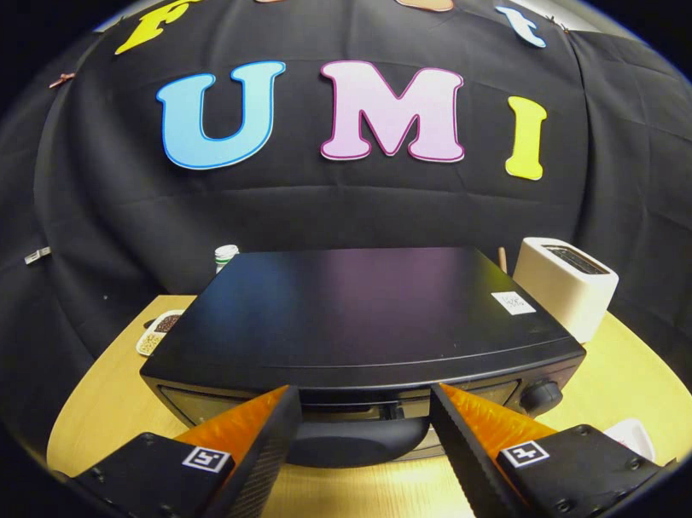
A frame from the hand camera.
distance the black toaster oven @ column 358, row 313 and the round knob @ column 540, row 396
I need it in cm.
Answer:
16.0 centimetres
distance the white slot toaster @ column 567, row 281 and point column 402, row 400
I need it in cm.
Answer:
36.8 centimetres
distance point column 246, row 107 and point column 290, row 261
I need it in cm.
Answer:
50.3 centimetres
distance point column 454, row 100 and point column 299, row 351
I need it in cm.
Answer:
73.7 centimetres
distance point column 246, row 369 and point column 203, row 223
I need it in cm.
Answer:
58.5 centimetres
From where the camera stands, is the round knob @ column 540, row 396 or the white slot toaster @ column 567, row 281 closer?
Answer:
the round knob
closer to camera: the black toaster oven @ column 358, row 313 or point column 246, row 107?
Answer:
the black toaster oven @ column 358, row 313
